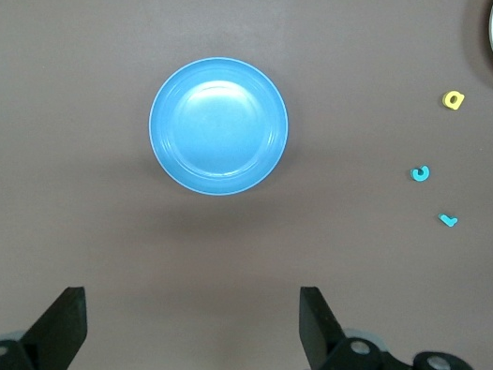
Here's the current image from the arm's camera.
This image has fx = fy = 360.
[request] How far are you from the blue plate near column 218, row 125? Measure from the fingertips. I need it in m. Roughly is fine. Format: JSON
[reply] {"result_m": 0.39}
